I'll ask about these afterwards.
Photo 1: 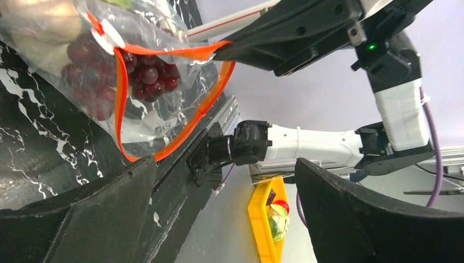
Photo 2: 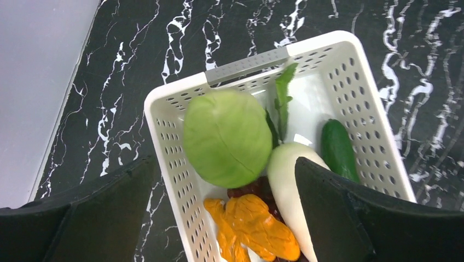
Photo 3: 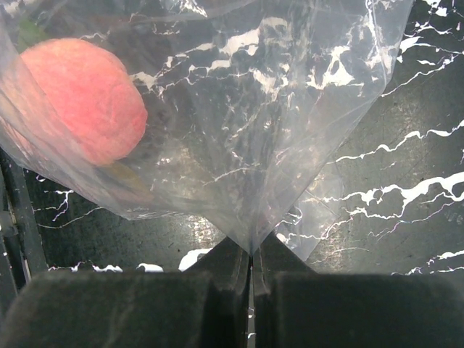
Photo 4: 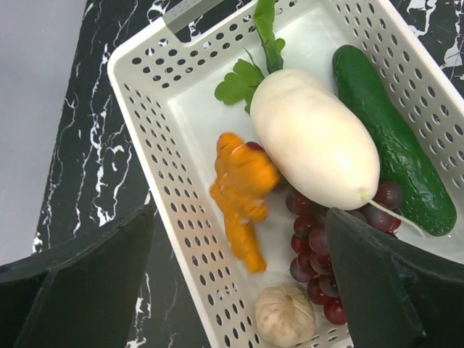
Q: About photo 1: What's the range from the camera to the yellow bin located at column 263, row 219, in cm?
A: Roughly 76.0 cm from the viewpoint.
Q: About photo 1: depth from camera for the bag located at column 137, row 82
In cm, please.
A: 25.8 cm or so.
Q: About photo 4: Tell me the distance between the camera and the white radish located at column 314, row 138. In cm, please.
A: 18.1 cm from the camera.
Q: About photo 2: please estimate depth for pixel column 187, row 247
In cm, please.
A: The camera is 21.2 cm from pixel column 187, row 247.
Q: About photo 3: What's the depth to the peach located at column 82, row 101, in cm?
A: About 20.5 cm.
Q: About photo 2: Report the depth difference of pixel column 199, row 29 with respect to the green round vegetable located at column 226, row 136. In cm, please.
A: That's about 10.4 cm.
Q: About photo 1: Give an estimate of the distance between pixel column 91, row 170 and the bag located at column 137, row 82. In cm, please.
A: It's about 11.9 cm.
